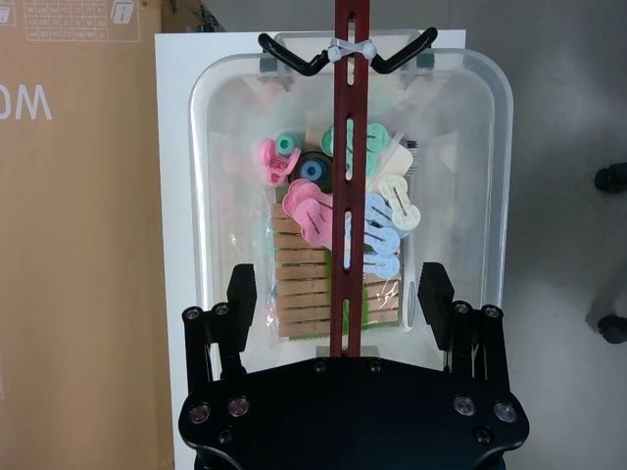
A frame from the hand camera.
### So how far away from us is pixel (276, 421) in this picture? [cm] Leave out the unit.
10.4

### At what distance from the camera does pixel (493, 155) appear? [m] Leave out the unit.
0.237

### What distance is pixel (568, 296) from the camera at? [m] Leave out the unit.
1.019

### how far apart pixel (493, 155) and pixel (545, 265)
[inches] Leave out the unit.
36.4

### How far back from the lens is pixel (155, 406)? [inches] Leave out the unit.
19.1

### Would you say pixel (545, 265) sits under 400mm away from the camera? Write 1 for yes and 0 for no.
0

